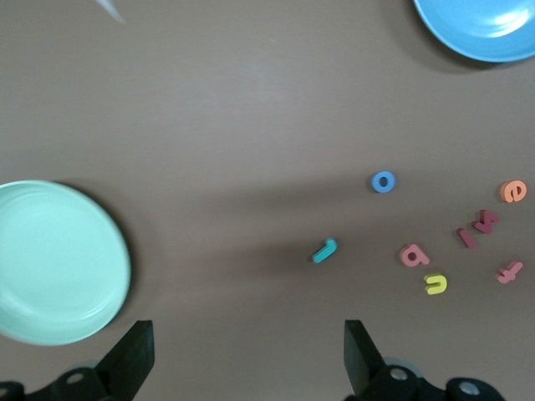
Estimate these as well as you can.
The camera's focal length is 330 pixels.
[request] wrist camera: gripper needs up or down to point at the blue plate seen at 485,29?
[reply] up
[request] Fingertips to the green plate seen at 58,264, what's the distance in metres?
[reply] ~0.329 m
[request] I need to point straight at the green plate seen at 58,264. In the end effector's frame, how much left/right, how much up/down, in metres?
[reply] 0.244 m left, 0.030 m down
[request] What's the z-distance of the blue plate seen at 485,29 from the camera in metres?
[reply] ~0.338 m
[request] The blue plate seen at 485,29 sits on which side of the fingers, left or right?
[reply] right
